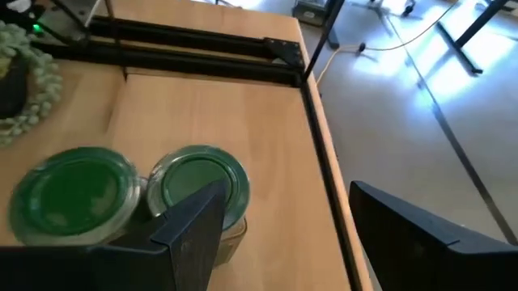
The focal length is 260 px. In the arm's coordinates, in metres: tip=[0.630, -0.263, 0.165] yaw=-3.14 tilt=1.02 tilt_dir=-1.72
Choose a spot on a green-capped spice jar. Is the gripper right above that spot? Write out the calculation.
Green-capped spice jar: at (74, 200)
Where the gripper would land: (239, 258)
Gap right in the picture ≈ -0.081 m
Gap up in the picture ≈ -0.009 m, after correcting for the viewing angle (in raw pixels, the point is above the landing spot)
Picture right, in the arm's axes = (cos(yaw), sin(yaw)) = (cos(-3.14), sin(-3.14)) = (-1.000, -0.002)
Picture up, in the arm's axes = (-sin(yaw), cos(yaw)) = (0.002, -1.000)
Move = gap right × picture right + gap up × picture up = -0.081 × (-1.000, -0.002) + (-0.009) × (0.002, -1.000) = (0.081, 0.009) m
Target = tip + move = (0.630, -0.263) + (0.081, 0.009) = (0.711, -0.254) m
Length of the move = √(0.081² + 0.009²) = 0.081 m
Lined up (within 0.02 m)? 0.081 ≥ 0.02, so no
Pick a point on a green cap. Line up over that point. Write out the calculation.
Green cap: at (198, 165)
Where the gripper would land: (239, 258)
Gap right in the picture ≈ -0.038 m
Gap up in the picture ≈ 0.015 m
Picture right, in the arm's axes = (cos(yaw), sin(yaw)) = (cos(-3.14), sin(-3.14)) = (-1.000, -0.002)
Picture up, in the arm's axes = (-sin(yaw), cos(yaw)) = (0.002, -1.000)
Move = gap right × picture right + gap up × picture up = -0.038 × (-1.000, -0.002) + 0.015 × (0.002, -1.000) = (0.038, -0.015) m
Target = tip + move = (0.630, -0.263) + (0.038, -0.015) = (0.668, -0.278) m
Length of the move = √(0.038² + (-0.015)²) = 0.041 m
Lined up before the move (within 0.02 m)? 0.041 ≥ 0.02, so no
